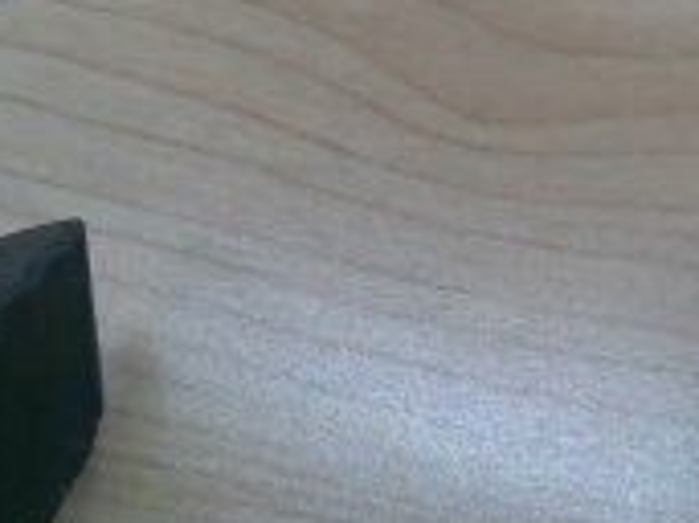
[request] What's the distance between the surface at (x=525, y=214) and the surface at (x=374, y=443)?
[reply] Just about 0.035 m.
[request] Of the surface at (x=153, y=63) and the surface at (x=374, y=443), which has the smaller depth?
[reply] I'd say the surface at (x=374, y=443).
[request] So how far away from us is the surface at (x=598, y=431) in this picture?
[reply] It's 0.101 m away.
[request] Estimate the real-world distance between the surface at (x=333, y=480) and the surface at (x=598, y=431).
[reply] My estimate is 0.030 m.
